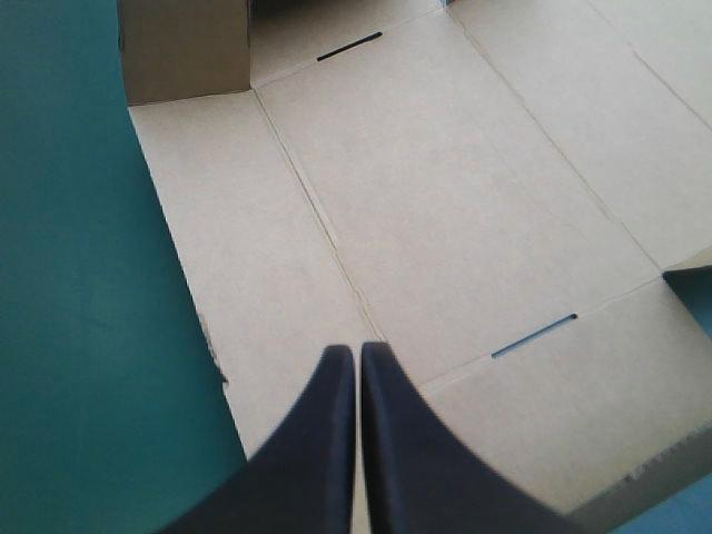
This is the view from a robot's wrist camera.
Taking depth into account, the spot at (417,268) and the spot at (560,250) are 10 cm apart.
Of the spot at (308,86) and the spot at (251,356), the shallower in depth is the spot at (251,356).
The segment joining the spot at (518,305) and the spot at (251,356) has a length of 18 cm.
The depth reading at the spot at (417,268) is 38 cm.
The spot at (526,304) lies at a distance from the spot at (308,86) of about 25 cm.
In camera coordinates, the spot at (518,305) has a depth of 36 cm.
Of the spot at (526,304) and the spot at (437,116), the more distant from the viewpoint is the spot at (437,116).
